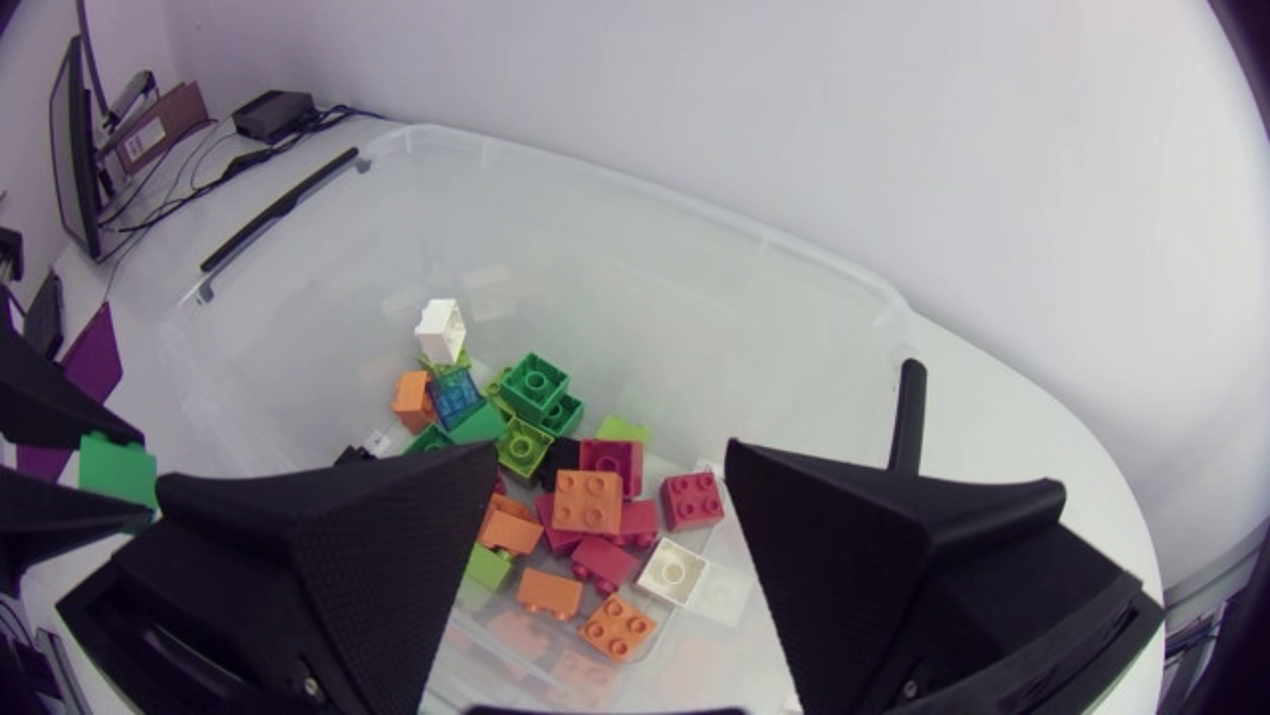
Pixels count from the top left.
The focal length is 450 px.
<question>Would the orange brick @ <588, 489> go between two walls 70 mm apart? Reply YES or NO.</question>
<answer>YES.</answer>
